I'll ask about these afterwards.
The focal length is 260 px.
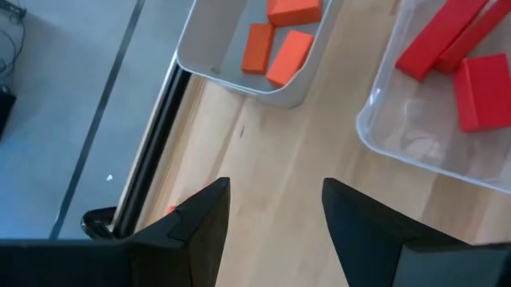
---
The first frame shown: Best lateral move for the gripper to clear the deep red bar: left.
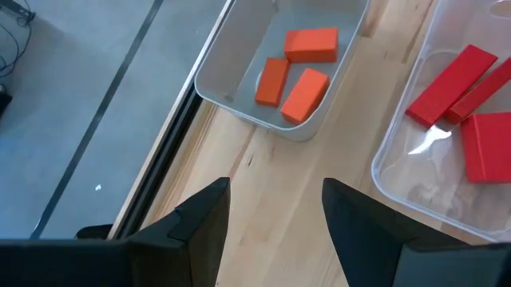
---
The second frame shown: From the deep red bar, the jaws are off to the left as seen in the photo.
